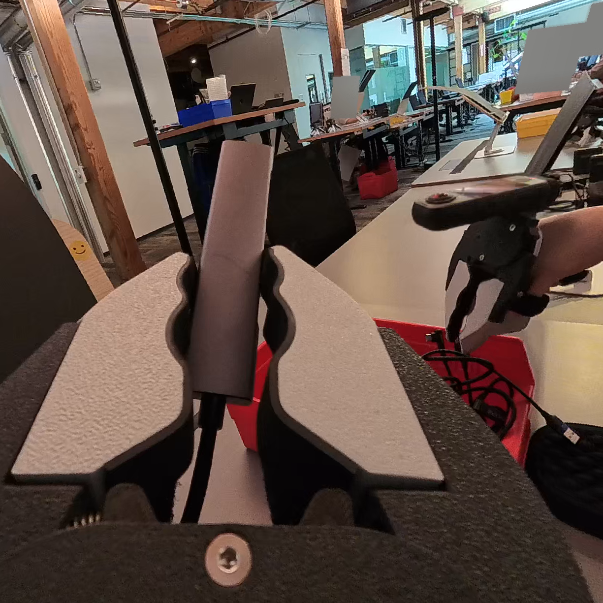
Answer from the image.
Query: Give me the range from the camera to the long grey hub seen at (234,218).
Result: Approximately 13.9 centimeters
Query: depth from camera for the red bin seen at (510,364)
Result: Approximately 50.5 centimeters
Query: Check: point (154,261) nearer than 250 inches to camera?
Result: Yes
